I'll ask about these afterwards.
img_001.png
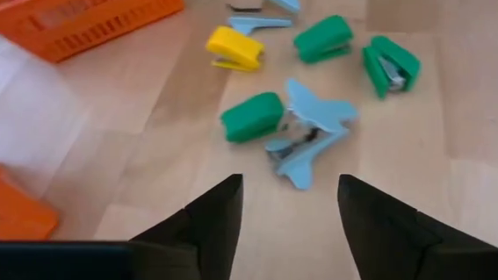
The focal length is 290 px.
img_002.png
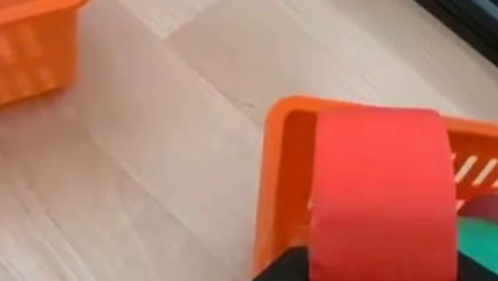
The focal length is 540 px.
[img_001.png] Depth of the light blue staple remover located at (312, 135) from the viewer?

About 15.9 centimeters

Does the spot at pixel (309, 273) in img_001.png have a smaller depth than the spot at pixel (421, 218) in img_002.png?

No

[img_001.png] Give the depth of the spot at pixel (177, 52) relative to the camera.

About 23.1 centimeters

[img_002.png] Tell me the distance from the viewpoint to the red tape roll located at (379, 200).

About 8.8 centimeters

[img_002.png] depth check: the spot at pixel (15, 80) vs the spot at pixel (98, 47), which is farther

The spot at pixel (98, 47)

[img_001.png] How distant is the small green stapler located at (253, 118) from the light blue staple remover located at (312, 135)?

About 3.5 centimeters

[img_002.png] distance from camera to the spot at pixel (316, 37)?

About 22.8 centimeters

